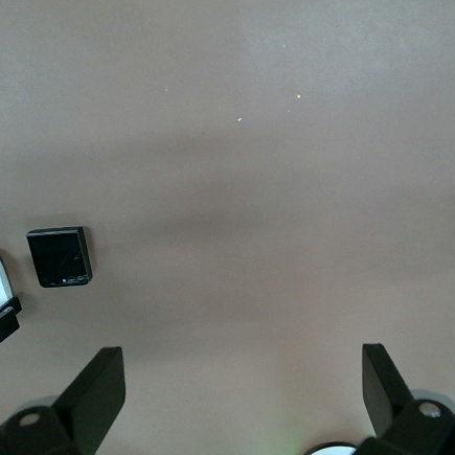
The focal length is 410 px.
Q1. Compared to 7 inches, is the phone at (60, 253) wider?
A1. no

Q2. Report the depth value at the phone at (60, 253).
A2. 21.6 inches

